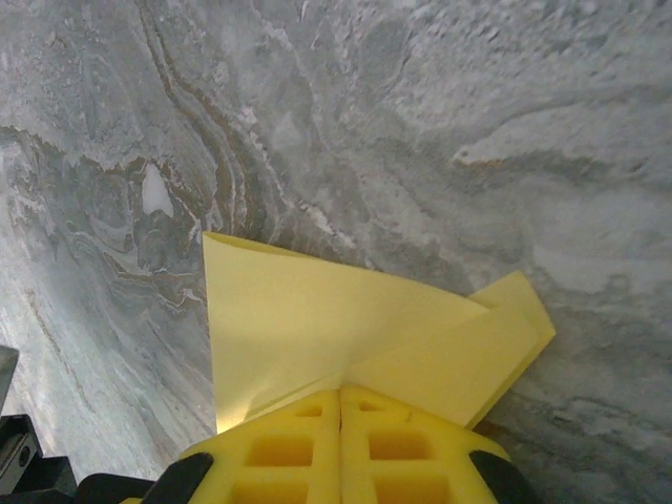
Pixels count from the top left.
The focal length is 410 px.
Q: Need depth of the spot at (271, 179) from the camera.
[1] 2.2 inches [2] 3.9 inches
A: 2
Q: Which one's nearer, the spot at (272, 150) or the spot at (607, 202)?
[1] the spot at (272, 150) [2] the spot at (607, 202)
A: 2
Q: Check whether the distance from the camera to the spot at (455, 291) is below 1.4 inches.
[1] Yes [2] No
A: 2
